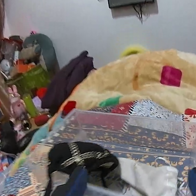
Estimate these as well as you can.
At what distance from the camera does pixel (x=28, y=103) appear, in m? 1.109 m
distance from camera to pixel (x=73, y=23), in m? 1.570 m
Which object has the greater depth, pixel (x=102, y=149) or pixel (x=28, y=88)? Pixel (x=28, y=88)
